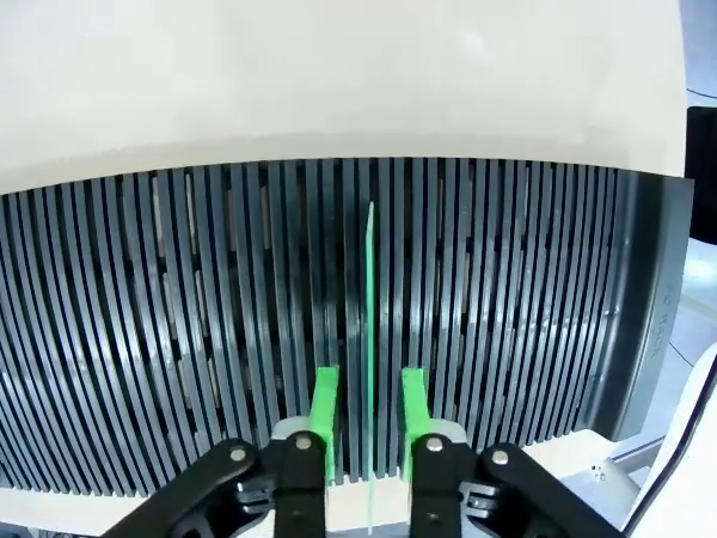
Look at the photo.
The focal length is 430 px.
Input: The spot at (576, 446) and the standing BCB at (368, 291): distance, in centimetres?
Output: roughly 24.1 cm
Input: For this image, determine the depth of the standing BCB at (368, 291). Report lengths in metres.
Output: It's roughly 0.193 m from the lens.
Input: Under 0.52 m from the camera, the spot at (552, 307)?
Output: Yes
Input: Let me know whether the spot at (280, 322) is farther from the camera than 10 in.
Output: No
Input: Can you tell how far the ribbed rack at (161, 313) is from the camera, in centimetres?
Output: Roughly 18.0 cm.
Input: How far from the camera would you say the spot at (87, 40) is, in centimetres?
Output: It's roughly 15.7 cm from the lens.
